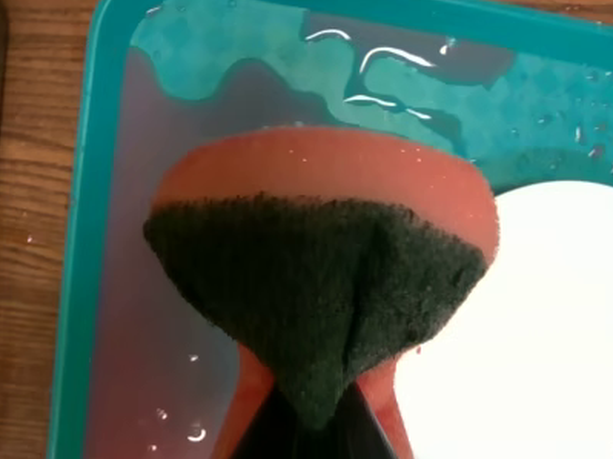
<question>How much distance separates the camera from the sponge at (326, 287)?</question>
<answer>73 mm</answer>
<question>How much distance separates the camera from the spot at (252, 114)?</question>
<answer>241 mm</answer>
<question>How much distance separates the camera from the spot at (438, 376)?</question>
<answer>262 mm</answer>
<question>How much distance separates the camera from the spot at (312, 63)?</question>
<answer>242 mm</answer>
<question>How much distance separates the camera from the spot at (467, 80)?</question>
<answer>251 mm</answer>
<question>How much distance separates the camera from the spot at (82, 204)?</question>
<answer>224 mm</answer>
